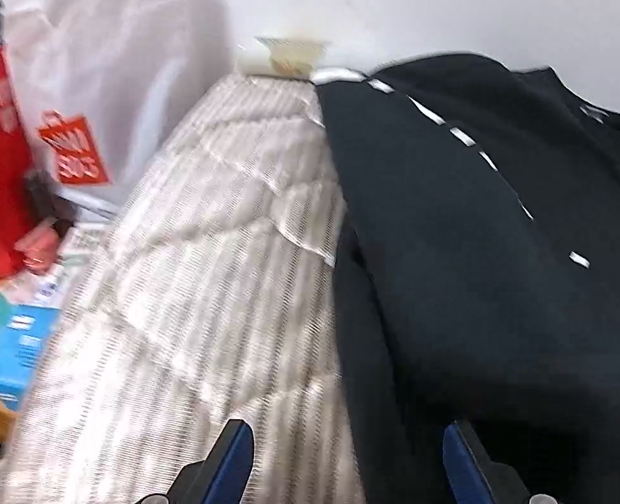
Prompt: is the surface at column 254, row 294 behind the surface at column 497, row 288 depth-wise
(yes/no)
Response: yes

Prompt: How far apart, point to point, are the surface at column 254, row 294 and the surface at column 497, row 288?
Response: 11.2 centimetres

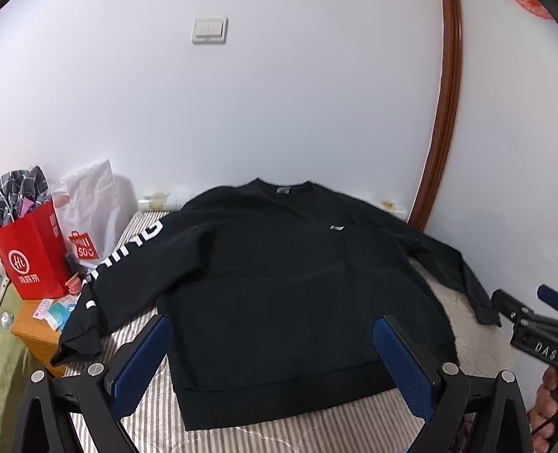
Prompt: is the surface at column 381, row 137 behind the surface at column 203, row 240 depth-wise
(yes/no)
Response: yes

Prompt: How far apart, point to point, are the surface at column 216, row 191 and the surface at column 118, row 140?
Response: 34.1 centimetres

